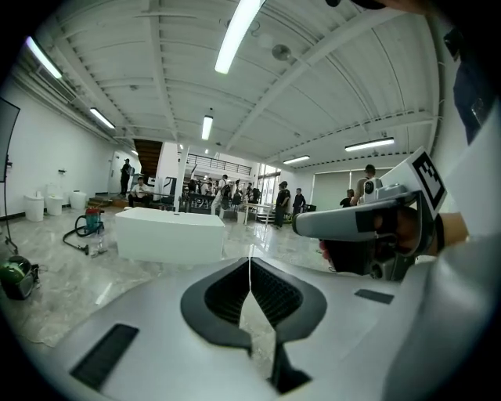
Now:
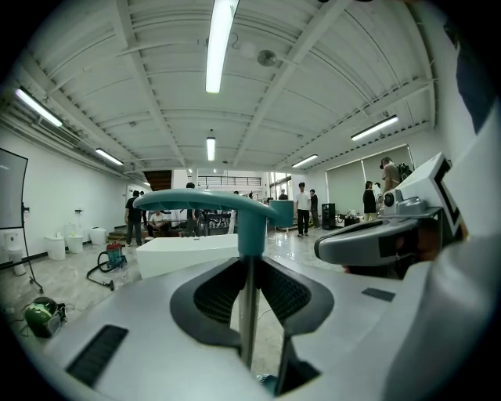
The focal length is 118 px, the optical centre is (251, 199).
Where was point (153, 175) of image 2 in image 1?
[142, 144]
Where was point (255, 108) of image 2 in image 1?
[259, 97]
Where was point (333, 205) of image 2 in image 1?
[314, 207]
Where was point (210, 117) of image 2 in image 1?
[213, 96]
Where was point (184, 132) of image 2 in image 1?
[183, 106]
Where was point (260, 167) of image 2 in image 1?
[252, 156]
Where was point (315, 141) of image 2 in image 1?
[310, 143]
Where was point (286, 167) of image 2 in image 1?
[277, 162]
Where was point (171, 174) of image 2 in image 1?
[161, 146]
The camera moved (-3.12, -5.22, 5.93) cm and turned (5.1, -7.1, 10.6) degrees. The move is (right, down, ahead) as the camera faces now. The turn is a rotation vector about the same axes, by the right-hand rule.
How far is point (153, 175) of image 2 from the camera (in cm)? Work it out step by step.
Same point in image 1: (142, 144)
Lens distortion: too large to triangulate
Depth by eye ≈ 429.0 cm
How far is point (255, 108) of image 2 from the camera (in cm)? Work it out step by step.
Same point in image 1: (259, 97)
Lens distortion: too large to triangulate
Depth by eye ≈ 196.6 cm
